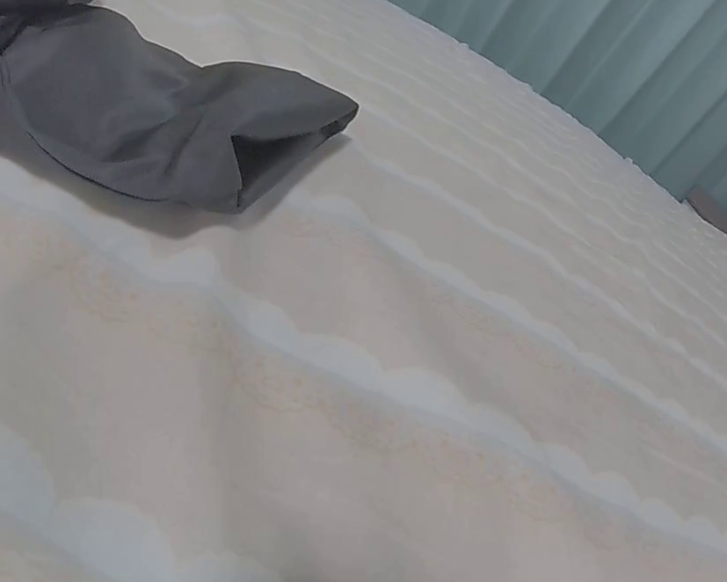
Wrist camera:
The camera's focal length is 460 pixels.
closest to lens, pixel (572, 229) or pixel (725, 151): Pixel (572, 229).
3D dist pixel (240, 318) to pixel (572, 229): 281 millimetres.
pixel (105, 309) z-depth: 122 millimetres.
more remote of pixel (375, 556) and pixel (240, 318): Pixel (240, 318).
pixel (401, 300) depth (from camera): 173 millimetres.
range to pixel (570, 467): 141 millimetres.
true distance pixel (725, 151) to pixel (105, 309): 1522 millimetres.
